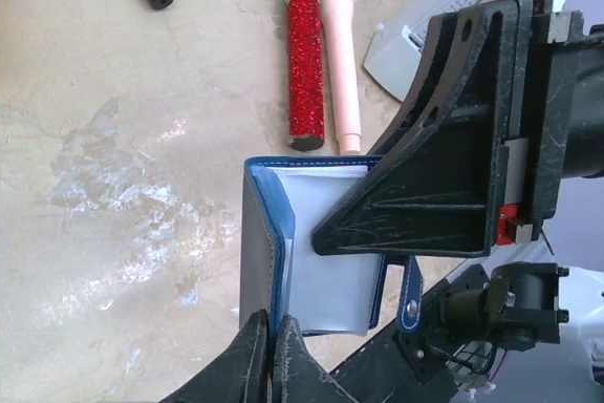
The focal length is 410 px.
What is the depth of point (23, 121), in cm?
33.5
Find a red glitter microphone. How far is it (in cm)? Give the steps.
Pixel: (304, 46)
Endpoints: (288, 75), (321, 74)
Span in pixels = √((321 - 288)² + (75 - 74)²) = 33 px
Physical span ≈ 3.7 cm
Distance from the camera = focal length · physical span / span in pixels = 410 · 3.7 / 33 = 46.0 cm
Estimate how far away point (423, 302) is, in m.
0.523
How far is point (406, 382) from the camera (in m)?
0.479
